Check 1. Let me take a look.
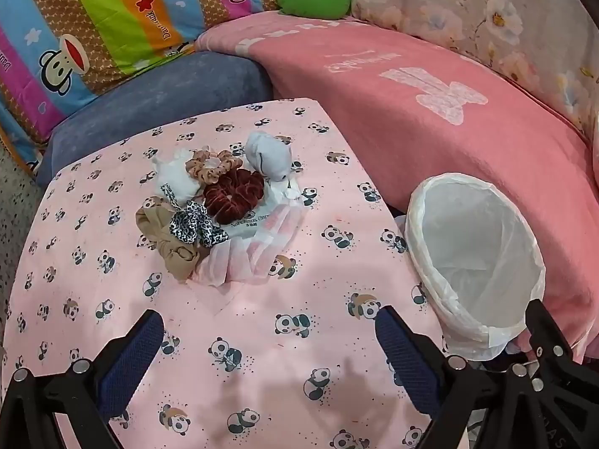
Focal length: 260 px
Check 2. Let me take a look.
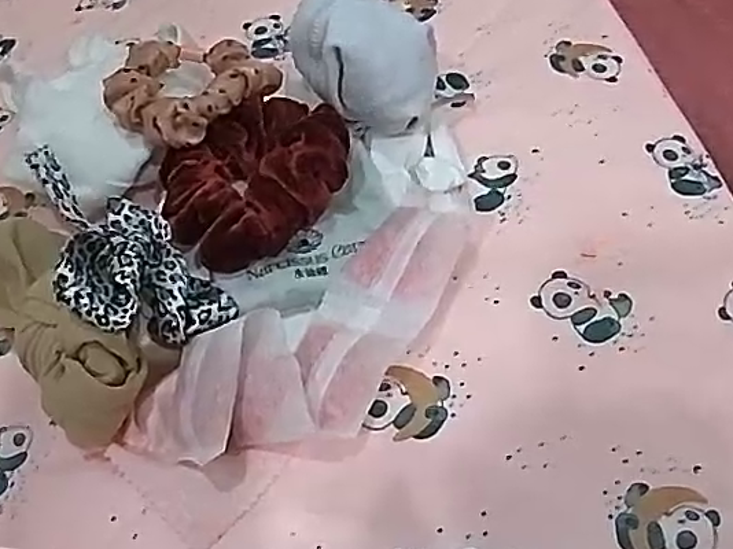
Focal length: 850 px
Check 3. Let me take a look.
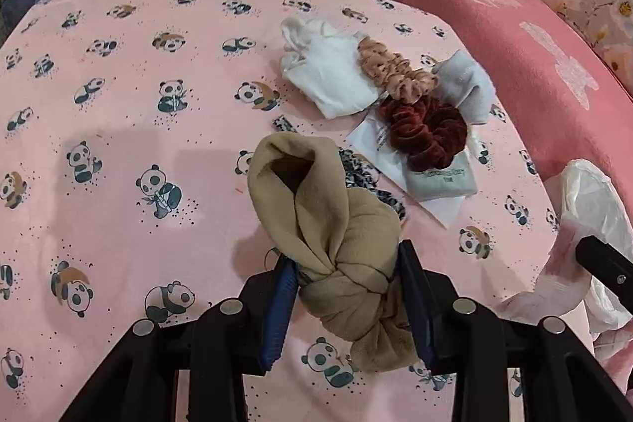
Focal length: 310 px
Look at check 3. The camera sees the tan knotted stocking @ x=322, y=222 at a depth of 10.6 cm.
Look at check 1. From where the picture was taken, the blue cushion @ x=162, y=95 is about 61.6 cm away.
